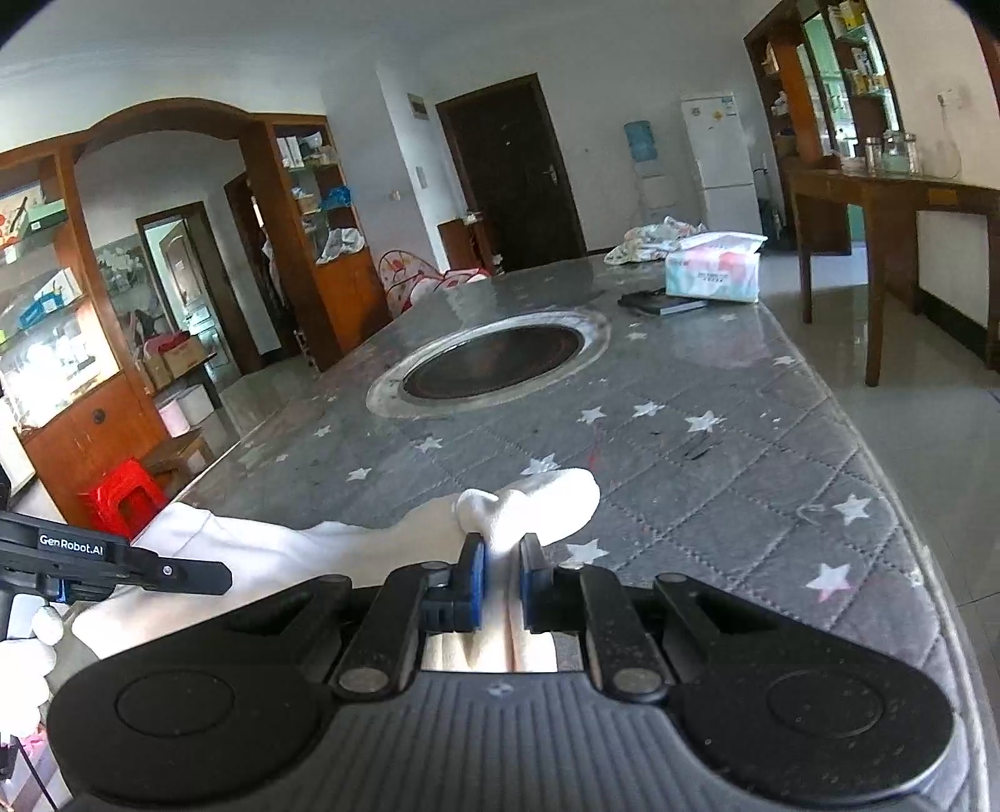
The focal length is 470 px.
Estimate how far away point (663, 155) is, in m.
3.49
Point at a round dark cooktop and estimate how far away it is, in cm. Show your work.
Location: (501, 359)
Opposite edges: (404, 389), (580, 335)
Apparent span = √((580 − 404)² + (389 − 335)²) = 184 px
Actual span ≈ 22.7 cm
Distance = focal length × actual span / apparent span = 470 × 22.7 / 184 = 58.0 cm
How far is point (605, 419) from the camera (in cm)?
36.2
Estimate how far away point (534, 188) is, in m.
4.09
